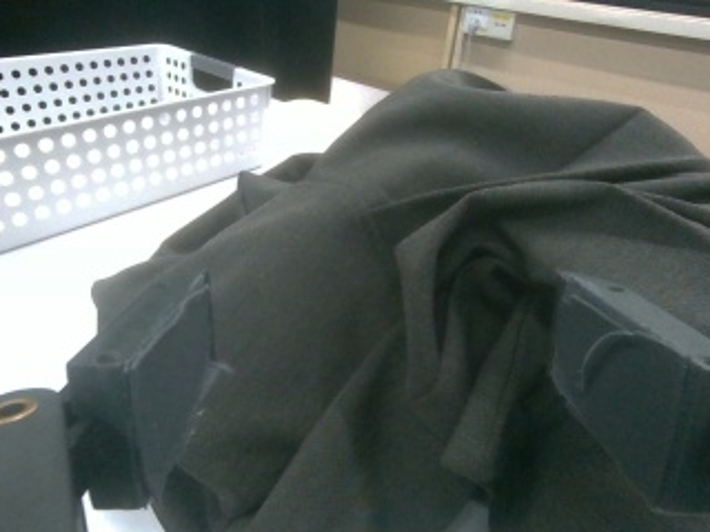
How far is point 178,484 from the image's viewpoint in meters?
0.19

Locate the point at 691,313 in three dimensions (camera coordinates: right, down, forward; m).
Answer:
(0.082, 0.012, 0.121)

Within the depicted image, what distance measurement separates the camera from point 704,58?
1.24m

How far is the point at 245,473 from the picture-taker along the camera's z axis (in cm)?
16.4

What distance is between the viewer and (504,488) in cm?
17.0

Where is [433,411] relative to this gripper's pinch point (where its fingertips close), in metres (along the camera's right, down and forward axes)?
(0.021, 0.041, 0.045)

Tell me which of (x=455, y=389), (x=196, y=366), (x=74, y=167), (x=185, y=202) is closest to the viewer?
(x=196, y=366)

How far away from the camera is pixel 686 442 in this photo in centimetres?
6.7

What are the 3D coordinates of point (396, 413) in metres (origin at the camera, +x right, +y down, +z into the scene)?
(0.015, 0.053, 0.175)

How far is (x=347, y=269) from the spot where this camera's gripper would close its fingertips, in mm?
67

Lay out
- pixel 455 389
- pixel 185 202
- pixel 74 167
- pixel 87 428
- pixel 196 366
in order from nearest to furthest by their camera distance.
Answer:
pixel 87 428, pixel 196 366, pixel 455 389, pixel 74 167, pixel 185 202

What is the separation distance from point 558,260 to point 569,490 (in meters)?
0.07

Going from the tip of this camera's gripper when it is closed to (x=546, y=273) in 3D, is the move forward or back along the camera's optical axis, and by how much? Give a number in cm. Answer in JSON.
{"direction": "forward", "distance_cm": 3.1}

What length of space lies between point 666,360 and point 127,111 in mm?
354

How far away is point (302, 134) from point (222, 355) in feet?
1.42

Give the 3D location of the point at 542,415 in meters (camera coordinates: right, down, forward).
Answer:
(0.062, 0.050, 0.162)

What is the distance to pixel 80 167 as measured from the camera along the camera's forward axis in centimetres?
32.3

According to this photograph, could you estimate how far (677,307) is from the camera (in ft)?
0.41

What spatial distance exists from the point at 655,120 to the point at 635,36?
1353 millimetres

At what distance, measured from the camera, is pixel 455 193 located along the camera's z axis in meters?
0.18

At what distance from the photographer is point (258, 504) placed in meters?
0.17

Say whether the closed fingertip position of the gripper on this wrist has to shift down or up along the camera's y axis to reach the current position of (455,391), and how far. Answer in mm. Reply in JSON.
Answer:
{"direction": "down", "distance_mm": 34}

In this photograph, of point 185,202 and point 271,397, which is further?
point 185,202

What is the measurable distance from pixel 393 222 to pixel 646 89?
146.3 centimetres

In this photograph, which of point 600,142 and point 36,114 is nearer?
point 600,142

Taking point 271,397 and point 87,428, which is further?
point 271,397

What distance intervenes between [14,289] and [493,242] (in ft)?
0.98
